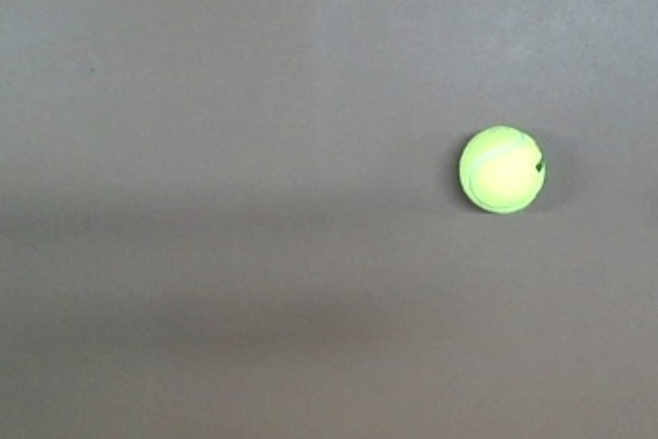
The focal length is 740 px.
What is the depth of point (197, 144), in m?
0.611
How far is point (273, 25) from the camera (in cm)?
59.6
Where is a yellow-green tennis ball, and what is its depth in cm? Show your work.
Location: (502, 157)
Opposite edges: (502, 126), (502, 212)
Span in pixels = 212 − 126 = 86 px
Physical span ≈ 6.6 cm
Depth = focal length × physical span ÷ span in pixels = 740 × 6.6 ÷ 86 = 56.8 cm
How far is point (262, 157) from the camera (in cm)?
61.2
